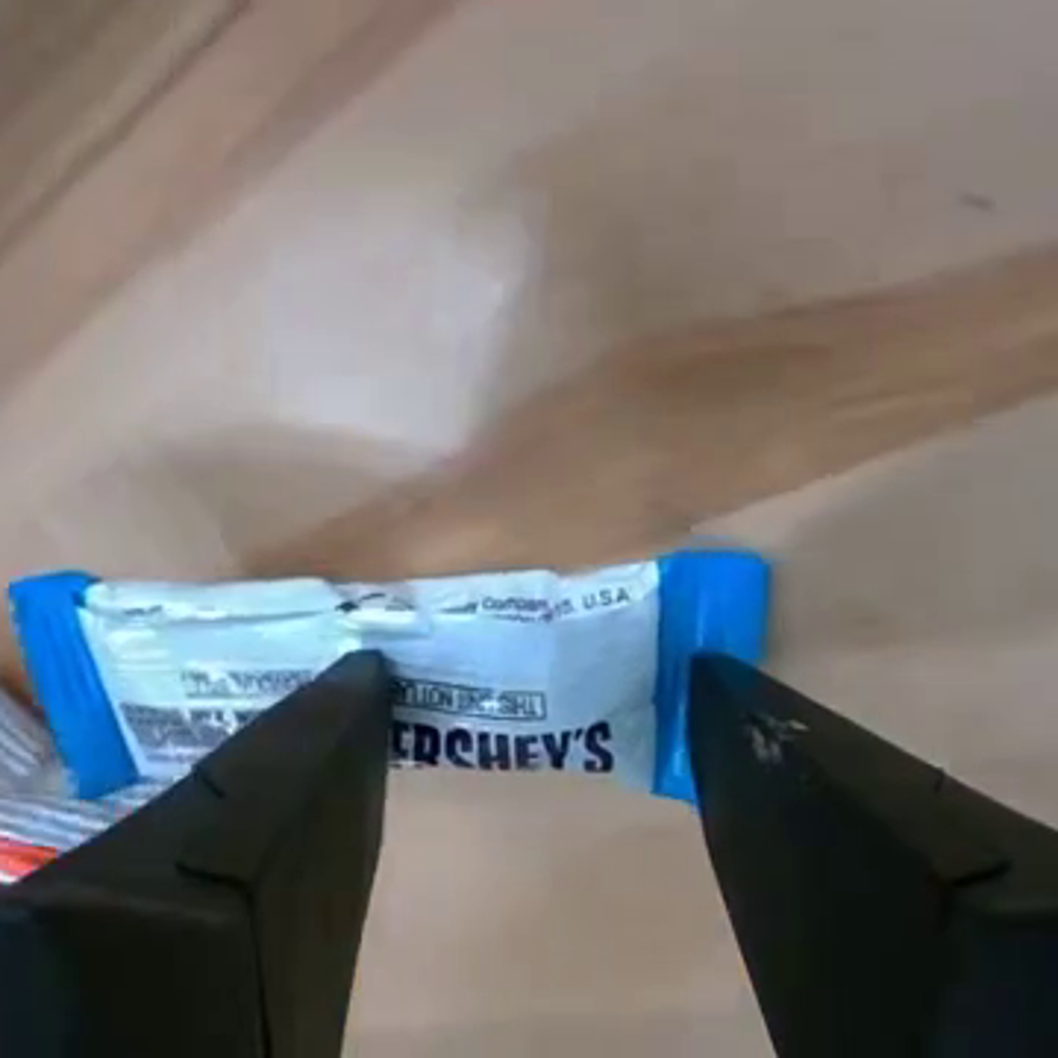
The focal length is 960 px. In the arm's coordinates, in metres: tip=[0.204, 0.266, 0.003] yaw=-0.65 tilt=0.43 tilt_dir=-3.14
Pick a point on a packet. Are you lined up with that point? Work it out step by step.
Packet: at (536, 656)
Spot straight below the gripper: (549, 702)
Offset right in the image ≈ 0.000 m
Offset up in the image ≈ 0.009 m
Image right, in the arm's axes = (cos(yaw), sin(yaw)) = (cos(-0.65), sin(-0.65)) = (0.796, -0.605)
Image up, in the arm's axes = (-sin(yaw), cos(yaw)) = (0.605, 0.796)
Move = offset right × image right + offset up × image up = 0.000 × (0.796, -0.605) + 0.009 × (0.605, 0.796) = (0.005, 0.007) m
New position = tip + move = (0.204, 0.266) + (0.005, 0.007) = (0.209, 0.273) m
Distance to move = √(0.005² + 0.007²) = 0.009 m
Lined up (within 0.02 m)? 0.009 < 0.02, so yes
